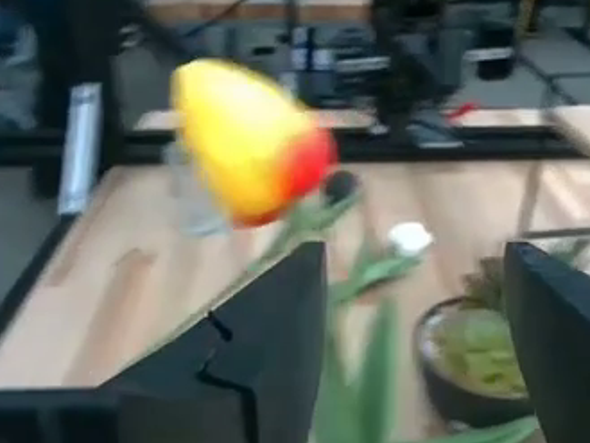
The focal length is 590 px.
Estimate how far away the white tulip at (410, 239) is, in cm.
60.3
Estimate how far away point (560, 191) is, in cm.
70.9
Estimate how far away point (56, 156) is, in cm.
71.0
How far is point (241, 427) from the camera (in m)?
0.058
